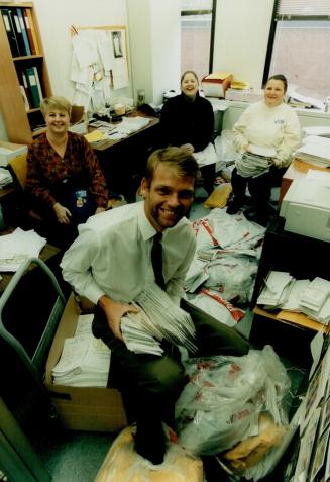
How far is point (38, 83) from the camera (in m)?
2.617
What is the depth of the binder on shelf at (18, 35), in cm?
234.6
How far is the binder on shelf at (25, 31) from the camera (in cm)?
236.6
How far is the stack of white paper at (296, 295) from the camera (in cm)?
170.1
